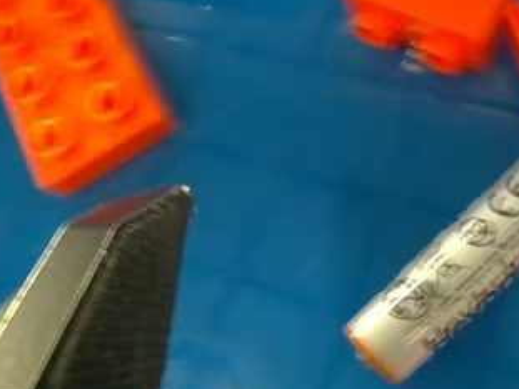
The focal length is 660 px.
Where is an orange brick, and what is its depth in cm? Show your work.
Position in the image: (80, 95)
Edges: (2, 92), (127, 30)
Apparent size = √((127 − 2)² + (92 − 30)²) = 140 px
Actual size ≈ 3.3 cm
Distance from the camera = focal length × actual size / apparent size = 660 × 3.3 / 140 = 15.6 cm
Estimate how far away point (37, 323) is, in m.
0.065
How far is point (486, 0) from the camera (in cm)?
13.3
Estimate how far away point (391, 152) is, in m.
0.139
